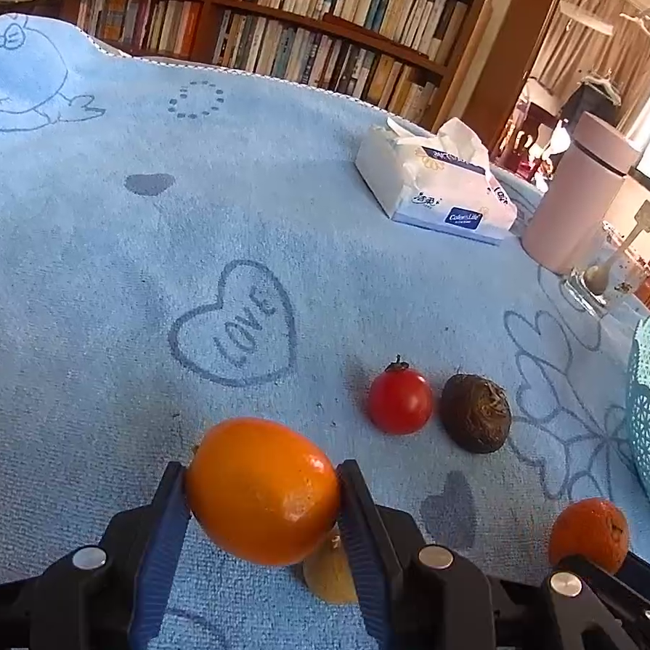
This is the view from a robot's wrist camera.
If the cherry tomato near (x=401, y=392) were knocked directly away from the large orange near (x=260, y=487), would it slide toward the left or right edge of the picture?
right
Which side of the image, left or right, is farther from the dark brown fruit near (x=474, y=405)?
left
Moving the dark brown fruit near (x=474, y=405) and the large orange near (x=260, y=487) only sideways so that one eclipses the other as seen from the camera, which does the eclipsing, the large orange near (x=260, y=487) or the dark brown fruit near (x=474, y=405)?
the large orange
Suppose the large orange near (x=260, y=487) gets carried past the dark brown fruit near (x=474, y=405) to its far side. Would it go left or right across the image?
right
